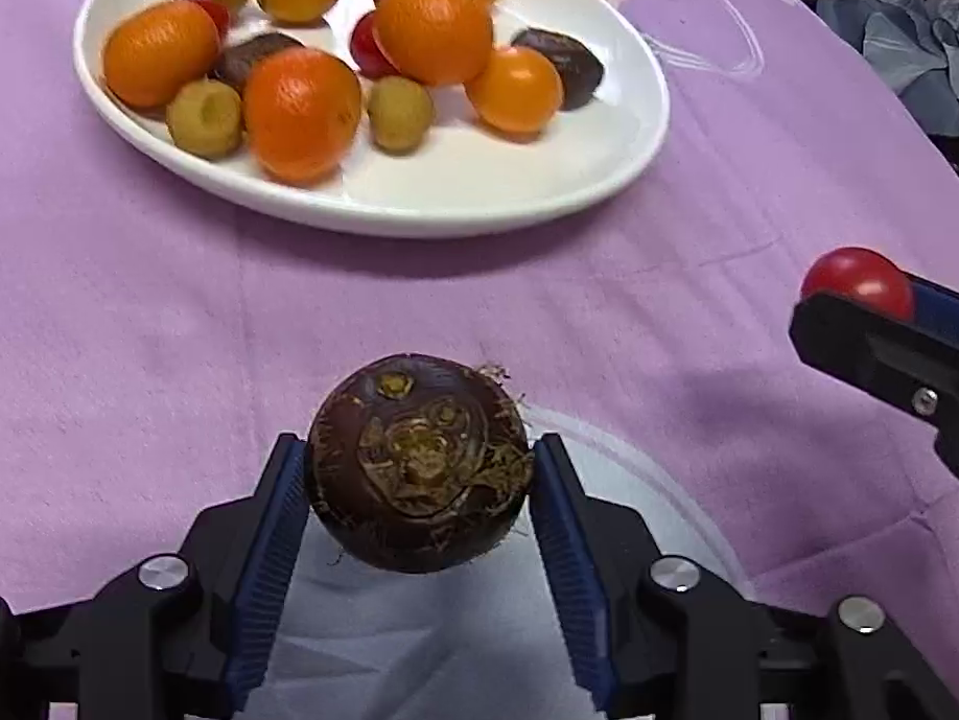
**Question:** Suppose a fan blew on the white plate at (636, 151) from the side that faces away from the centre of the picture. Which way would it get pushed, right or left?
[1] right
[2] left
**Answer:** 2

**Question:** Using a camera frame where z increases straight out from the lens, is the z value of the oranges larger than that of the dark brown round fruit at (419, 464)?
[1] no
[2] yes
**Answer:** 2

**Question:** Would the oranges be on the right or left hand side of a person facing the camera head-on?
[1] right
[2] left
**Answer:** 1

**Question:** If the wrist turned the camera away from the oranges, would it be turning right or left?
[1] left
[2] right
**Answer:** 2

